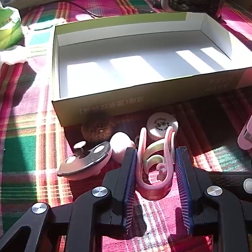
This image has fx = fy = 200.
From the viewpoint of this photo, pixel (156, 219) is 14.1 centimetres away.
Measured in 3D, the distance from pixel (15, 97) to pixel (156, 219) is 19.6 centimetres.
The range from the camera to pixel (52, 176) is 16.0 centimetres.
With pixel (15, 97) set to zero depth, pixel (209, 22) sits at 6.3 centimetres.
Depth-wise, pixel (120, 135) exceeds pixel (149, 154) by 3.9 centimetres.
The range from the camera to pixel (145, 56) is 25.2 centimetres.
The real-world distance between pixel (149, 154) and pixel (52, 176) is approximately 9.0 centimetres.
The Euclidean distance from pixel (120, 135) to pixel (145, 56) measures 13.8 centimetres.
